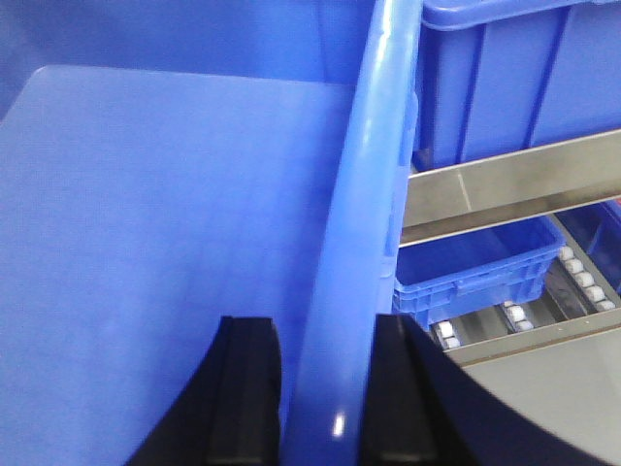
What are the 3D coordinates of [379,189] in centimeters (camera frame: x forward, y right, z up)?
(13.5, 2.0, 0.8)

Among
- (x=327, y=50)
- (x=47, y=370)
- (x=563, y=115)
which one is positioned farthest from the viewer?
(x=563, y=115)

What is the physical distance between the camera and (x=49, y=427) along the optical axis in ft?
0.866

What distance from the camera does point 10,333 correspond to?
29.4 centimetres

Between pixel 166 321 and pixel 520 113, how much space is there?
1.100ft

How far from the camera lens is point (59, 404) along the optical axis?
0.884ft

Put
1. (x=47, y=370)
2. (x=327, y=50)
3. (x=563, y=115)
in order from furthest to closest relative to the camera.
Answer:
(x=563, y=115) → (x=327, y=50) → (x=47, y=370)

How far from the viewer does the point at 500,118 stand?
41.7 cm

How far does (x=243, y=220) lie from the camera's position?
0.982 feet

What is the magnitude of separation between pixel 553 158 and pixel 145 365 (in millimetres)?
398

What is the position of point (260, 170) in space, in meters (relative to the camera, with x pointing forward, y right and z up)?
(0.315, -0.032, 0.031)

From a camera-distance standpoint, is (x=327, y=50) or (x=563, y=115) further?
(x=563, y=115)

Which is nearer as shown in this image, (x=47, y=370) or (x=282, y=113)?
(x=47, y=370)

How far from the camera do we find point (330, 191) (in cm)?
32.6

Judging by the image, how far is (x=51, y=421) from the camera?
0.871 feet

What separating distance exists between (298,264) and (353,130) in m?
0.167

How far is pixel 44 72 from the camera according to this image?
384mm

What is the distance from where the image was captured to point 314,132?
1.075 ft

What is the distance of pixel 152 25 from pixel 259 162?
0.130m

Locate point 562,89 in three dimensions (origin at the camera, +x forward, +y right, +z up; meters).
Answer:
(0.404, 0.212, 0.107)

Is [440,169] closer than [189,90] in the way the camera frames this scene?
No

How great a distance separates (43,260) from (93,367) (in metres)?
0.070

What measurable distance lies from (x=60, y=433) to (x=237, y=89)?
0.243 m
